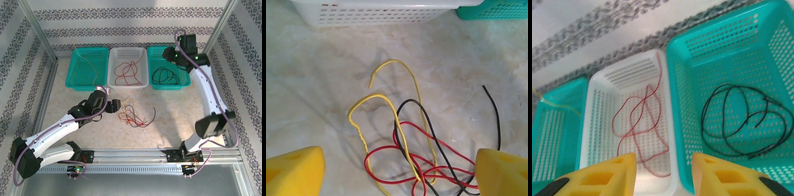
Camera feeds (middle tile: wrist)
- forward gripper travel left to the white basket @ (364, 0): 14 centimetres
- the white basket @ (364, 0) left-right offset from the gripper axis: 3 centimetres to the left
